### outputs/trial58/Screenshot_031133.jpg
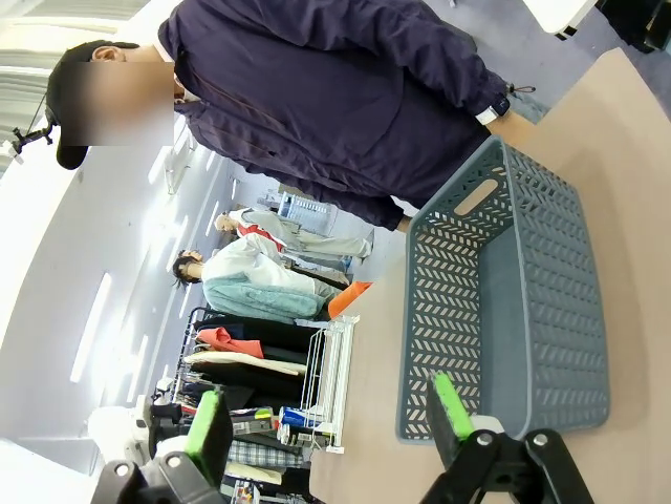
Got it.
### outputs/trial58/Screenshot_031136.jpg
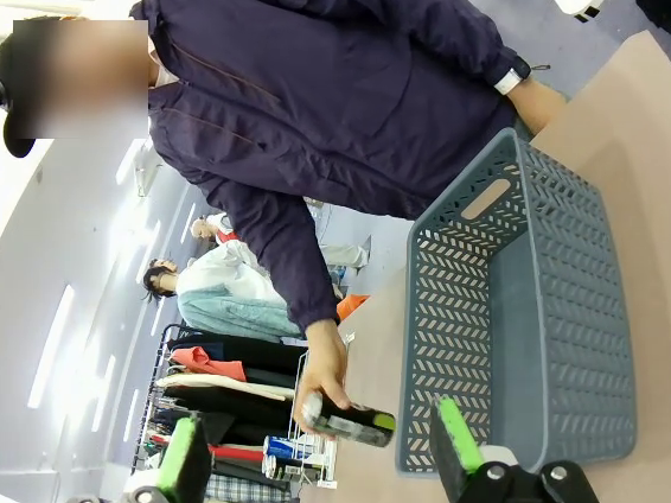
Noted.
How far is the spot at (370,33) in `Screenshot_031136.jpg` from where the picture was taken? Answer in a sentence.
Measured from the camera, the spot at (370,33) in `Screenshot_031136.jpg` is 502 millimeters away.
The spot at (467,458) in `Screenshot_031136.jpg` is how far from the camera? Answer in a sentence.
Looking through the camera, the spot at (467,458) in `Screenshot_031136.jpg` is about 102 millimeters away.
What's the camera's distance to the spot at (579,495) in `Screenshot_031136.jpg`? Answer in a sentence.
The distance from the camera to the spot at (579,495) in `Screenshot_031136.jpg` is 76 millimeters.
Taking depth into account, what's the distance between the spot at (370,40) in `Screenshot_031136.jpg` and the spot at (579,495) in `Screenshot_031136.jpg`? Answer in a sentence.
Taking depth into account, the spot at (370,40) in `Screenshot_031136.jpg` and the spot at (579,495) in `Screenshot_031136.jpg` are 534 millimeters apart.
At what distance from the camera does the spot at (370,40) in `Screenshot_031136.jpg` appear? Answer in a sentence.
Measured from the camera, the spot at (370,40) in `Screenshot_031136.jpg` is 503 millimeters away.
